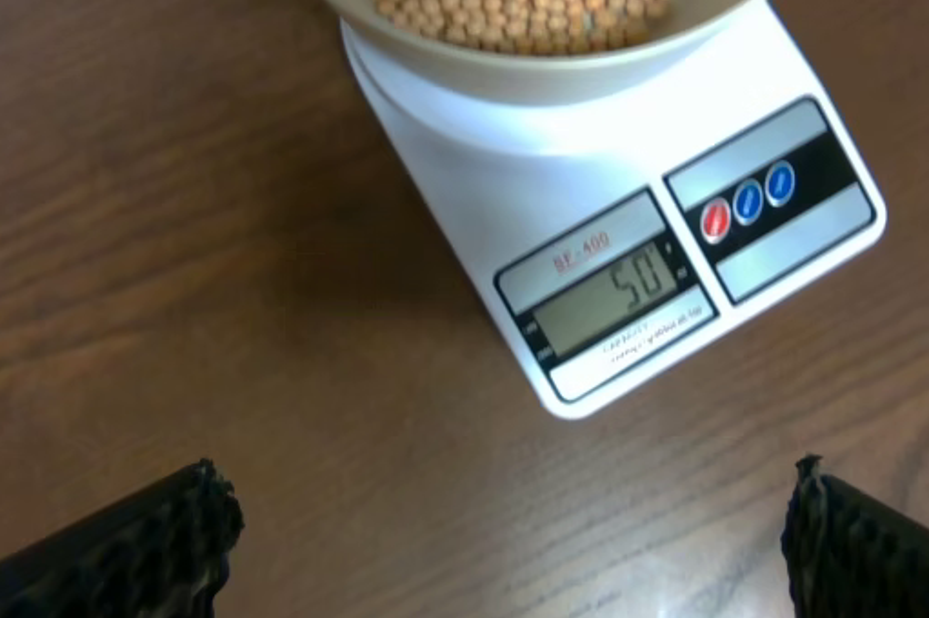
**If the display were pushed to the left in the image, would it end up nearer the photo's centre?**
Yes.

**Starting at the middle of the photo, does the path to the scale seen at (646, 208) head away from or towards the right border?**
Towards.

